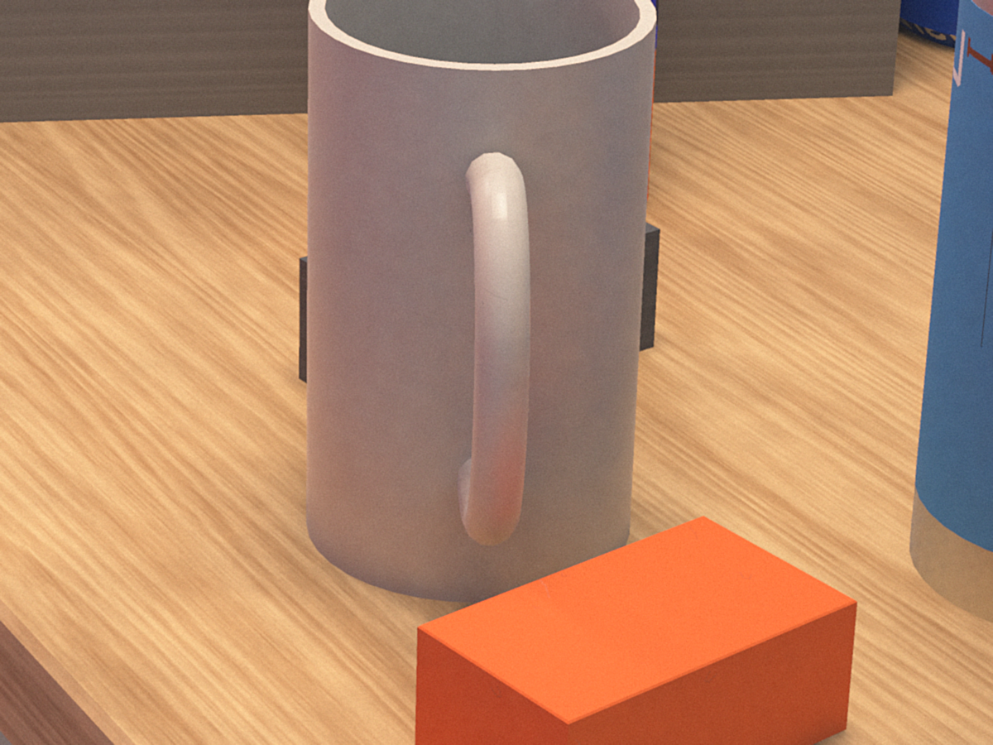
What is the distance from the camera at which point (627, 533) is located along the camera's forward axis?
66.9 centimetres

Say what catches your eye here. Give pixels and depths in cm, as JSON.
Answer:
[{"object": "mug", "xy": [405, 281], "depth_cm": 61.9}]

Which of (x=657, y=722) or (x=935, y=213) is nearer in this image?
(x=657, y=722)

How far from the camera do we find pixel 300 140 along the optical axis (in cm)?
85.9

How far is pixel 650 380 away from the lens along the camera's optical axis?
737 mm

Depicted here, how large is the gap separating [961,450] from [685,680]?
0.310 feet

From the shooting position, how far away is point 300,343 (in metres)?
0.728

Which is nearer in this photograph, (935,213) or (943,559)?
(943,559)

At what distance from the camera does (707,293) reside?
0.780 m

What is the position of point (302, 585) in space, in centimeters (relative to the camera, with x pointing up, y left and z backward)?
(-4.1, 3.8, -65.0)

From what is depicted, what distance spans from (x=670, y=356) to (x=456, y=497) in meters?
0.125

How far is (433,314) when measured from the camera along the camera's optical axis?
0.620 meters

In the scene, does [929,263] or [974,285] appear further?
[929,263]

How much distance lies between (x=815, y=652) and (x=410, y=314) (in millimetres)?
99

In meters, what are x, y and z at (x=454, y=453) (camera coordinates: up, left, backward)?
(-0.015, 0.008, -0.632)

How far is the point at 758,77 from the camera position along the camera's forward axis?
89.1 cm

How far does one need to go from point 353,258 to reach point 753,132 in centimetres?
26.8

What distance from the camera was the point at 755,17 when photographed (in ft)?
2.899
